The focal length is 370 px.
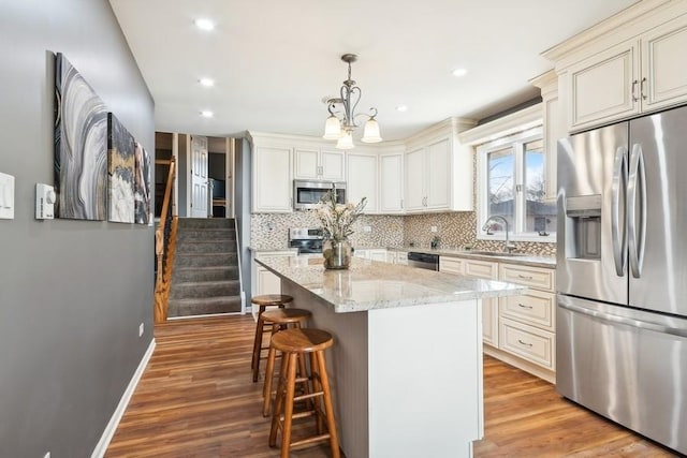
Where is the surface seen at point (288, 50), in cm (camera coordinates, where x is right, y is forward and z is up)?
(-41, 274, 131)

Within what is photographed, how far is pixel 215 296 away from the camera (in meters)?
5.38

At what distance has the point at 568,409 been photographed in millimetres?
2486

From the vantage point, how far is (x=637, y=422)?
2.13 meters

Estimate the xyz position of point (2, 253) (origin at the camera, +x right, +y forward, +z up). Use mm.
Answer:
(-981, 1068, -71)

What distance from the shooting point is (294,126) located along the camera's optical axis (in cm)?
470

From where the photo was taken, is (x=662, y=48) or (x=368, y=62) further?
(x=368, y=62)

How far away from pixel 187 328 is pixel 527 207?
4122mm

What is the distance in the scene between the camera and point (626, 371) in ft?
7.17

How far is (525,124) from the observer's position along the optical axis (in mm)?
3551

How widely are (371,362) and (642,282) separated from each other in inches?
64.8

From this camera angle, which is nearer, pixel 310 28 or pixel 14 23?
pixel 14 23

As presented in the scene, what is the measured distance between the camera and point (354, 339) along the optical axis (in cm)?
178

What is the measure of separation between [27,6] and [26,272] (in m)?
0.87

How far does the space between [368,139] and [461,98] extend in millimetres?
1605

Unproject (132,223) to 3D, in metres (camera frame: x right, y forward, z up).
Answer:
(-1.58, 2.77, 0.04)

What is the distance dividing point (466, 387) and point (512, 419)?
2.76 ft

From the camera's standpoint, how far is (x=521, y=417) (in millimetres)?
2371

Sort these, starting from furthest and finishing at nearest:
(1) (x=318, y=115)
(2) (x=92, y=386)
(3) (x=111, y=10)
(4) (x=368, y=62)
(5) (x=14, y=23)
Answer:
(1) (x=318, y=115), (4) (x=368, y=62), (3) (x=111, y=10), (2) (x=92, y=386), (5) (x=14, y=23)

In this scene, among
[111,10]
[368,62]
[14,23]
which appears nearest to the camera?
[14,23]

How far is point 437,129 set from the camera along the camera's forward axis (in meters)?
4.72

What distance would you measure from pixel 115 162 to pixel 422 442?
2214 millimetres

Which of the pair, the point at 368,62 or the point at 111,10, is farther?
the point at 368,62
